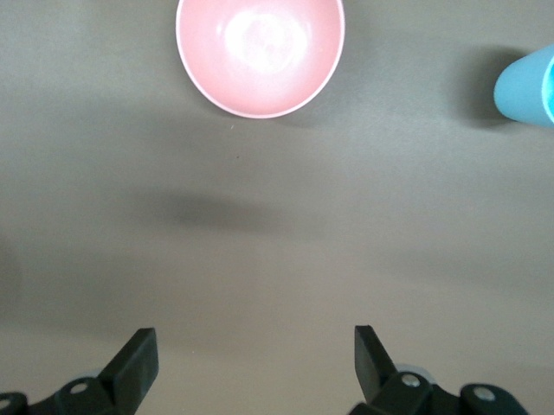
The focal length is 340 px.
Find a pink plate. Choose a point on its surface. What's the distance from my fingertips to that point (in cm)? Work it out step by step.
Where the fingertips would meet: pixel (257, 330), depth ≈ 16.4 cm
Pink plate: pixel (260, 56), depth ≈ 31.8 cm
Forward = object depth - fingertip depth = 31.8 - 16.4 = 15.4 cm
Right of the fingertips ≈ -0.6 cm
Down from the fingertips ≈ -20.5 cm
Total distance = sqrt(forward^2 + right^2 + down^2) = sqrt(15.4^2 + (-0.6)^2 + (-20.5)^2) = 25.6 cm
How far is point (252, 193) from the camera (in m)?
0.360
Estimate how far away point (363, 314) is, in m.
0.390
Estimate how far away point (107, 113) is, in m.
0.345
